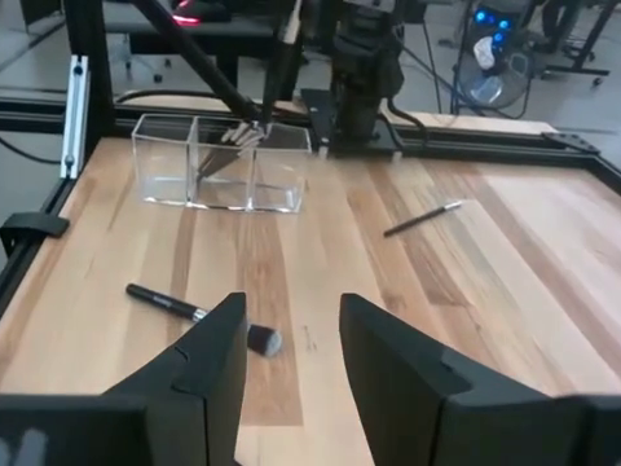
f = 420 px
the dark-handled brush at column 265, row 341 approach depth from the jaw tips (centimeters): 17.4
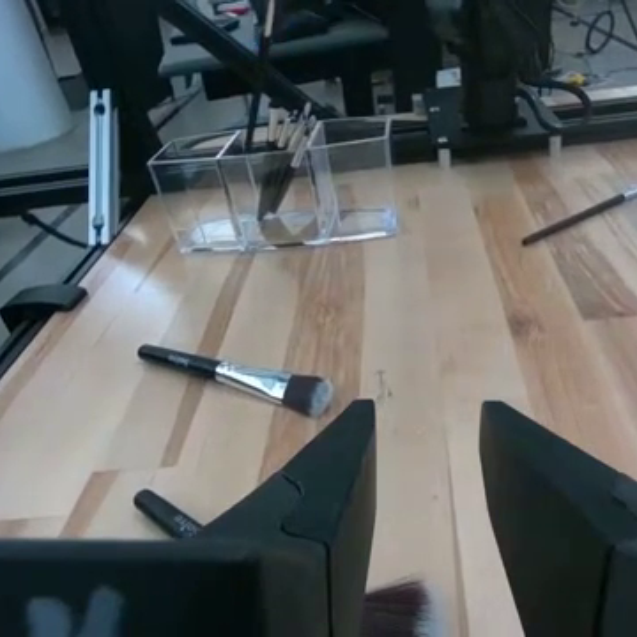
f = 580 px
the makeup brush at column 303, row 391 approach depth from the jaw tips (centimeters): 17.1
